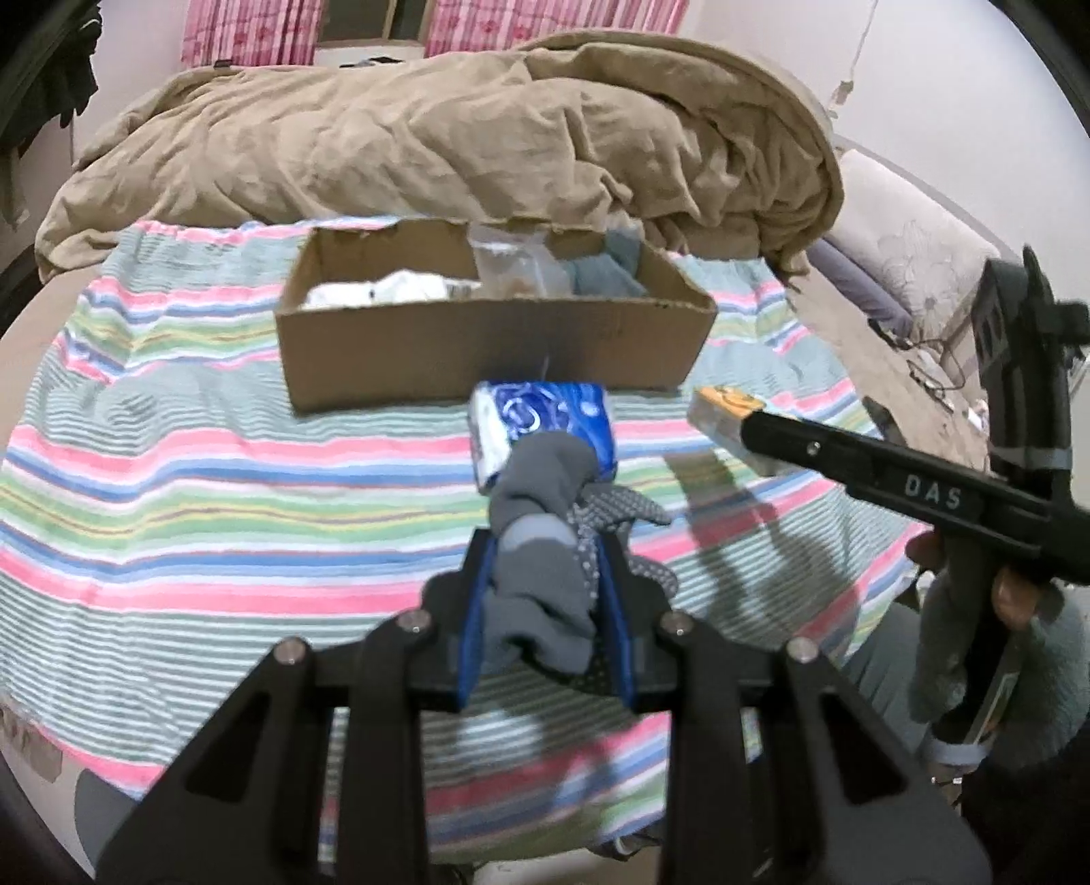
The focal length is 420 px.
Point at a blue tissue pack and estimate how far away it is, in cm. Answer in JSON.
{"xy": [505, 410], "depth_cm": 21.0}
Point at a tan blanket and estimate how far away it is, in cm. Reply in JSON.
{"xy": [679, 136], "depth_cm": 39.0}
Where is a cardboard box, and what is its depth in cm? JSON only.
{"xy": [346, 357], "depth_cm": 18.6}
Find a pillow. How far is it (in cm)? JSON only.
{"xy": [830, 262], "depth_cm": 98.8}
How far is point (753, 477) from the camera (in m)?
0.26
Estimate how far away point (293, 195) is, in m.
0.33
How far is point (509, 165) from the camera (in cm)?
36.5
